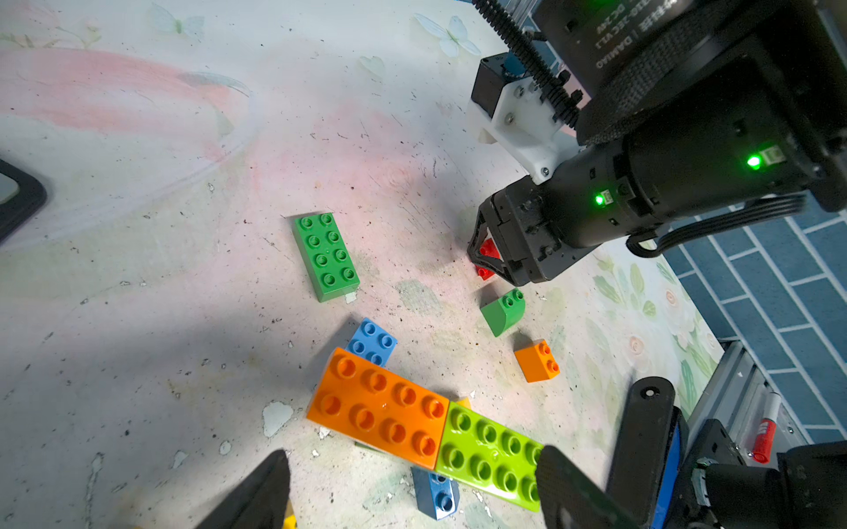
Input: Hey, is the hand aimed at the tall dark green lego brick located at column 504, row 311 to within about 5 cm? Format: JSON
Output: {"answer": false}
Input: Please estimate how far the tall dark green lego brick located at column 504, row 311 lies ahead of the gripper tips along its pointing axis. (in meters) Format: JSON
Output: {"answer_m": 0.176}
